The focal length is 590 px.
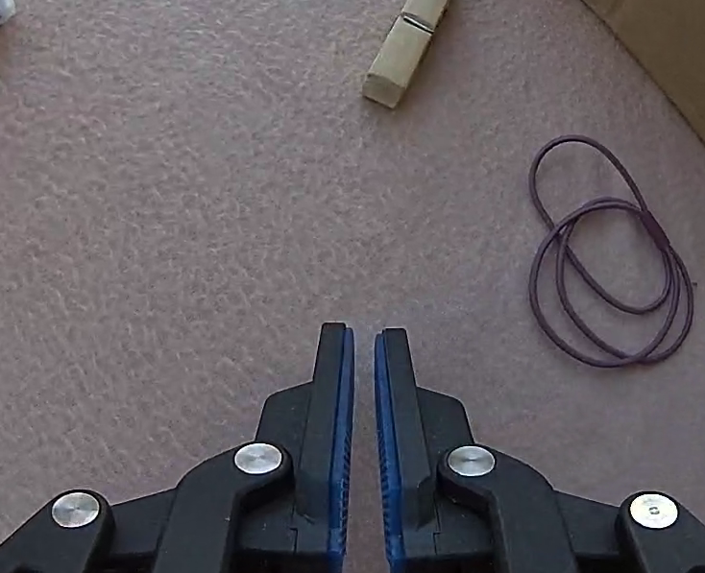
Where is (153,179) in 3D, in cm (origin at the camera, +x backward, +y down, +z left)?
(-14.7, -2.7, 5.2)

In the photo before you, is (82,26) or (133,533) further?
(82,26)

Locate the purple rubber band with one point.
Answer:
[611,252]

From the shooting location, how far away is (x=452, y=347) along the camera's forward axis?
148 millimetres

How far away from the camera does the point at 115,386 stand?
133 mm

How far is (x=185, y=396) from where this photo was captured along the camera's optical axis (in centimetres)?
13.5

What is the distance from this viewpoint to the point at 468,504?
0.260ft

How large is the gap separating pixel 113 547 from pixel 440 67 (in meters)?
0.154

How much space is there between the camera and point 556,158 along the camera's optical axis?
0.168 meters

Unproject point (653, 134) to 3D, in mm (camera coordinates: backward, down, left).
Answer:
(-177, -48, -102)

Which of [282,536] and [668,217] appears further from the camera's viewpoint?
[668,217]

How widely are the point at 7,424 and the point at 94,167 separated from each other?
2.81 inches

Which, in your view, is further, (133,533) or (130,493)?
(130,493)

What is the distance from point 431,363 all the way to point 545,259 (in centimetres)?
4.4

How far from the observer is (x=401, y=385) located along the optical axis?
0.104 metres

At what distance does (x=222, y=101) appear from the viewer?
15.6cm

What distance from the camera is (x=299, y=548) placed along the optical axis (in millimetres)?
74

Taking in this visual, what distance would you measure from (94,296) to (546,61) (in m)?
0.154
